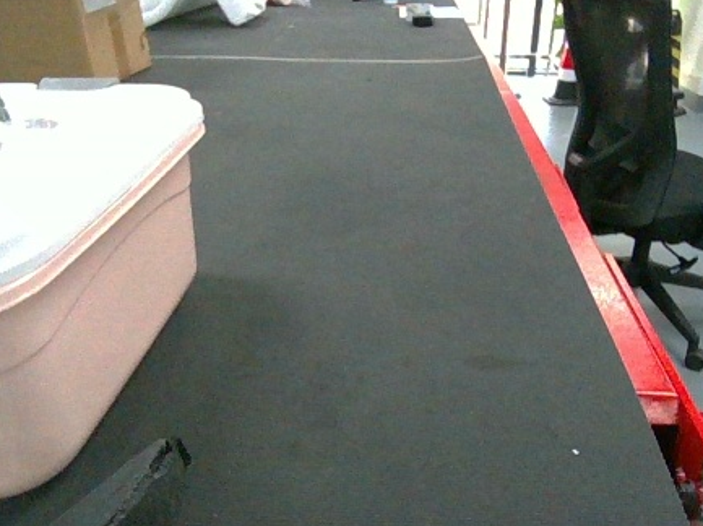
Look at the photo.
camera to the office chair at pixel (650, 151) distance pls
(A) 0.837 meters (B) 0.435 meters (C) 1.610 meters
C
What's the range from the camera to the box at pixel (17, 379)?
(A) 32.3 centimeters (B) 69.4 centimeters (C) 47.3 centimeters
A
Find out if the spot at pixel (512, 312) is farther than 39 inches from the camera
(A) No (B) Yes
A
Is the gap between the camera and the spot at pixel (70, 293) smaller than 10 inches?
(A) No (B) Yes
A
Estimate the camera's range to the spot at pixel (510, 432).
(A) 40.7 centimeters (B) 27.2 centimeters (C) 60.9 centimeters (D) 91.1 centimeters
A
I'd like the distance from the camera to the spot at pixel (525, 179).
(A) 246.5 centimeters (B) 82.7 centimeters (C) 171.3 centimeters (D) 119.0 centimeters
B
